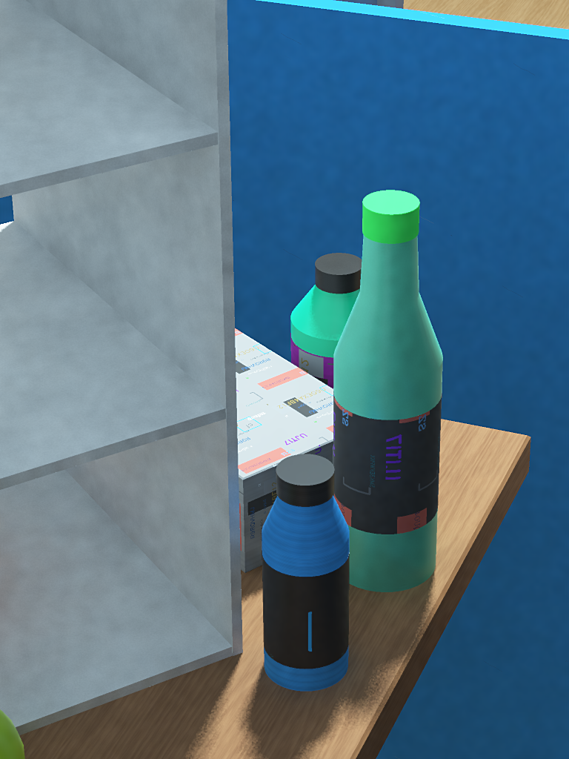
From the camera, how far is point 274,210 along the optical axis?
162.1cm

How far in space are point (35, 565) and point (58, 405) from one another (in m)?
0.17

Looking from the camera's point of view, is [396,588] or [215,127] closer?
[215,127]

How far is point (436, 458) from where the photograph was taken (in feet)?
3.72

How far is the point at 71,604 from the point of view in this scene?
1.14 metres

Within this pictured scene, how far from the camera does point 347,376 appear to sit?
110.0cm

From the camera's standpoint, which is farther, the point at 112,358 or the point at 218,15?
the point at 112,358

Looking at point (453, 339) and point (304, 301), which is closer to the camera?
point (304, 301)

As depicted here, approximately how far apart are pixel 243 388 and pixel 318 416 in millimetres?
56

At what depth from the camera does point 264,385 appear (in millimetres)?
1232

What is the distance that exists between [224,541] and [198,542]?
0.04 metres

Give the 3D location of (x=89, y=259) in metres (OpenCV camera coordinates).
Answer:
(-0.109, -0.067, 1.136)

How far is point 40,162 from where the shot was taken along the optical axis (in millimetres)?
926

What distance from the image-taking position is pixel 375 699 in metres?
1.08

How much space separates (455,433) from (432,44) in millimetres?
343

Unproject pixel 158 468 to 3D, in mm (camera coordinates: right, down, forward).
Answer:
(-70, 49, 1130)

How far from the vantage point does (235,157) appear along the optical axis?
1.61 meters
